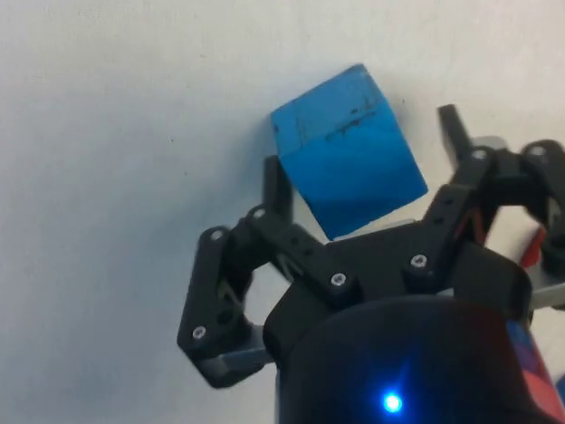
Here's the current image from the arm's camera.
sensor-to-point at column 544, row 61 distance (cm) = 26
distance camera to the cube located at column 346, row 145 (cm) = 21
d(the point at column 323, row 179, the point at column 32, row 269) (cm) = 18
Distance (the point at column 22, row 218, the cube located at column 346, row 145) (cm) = 18
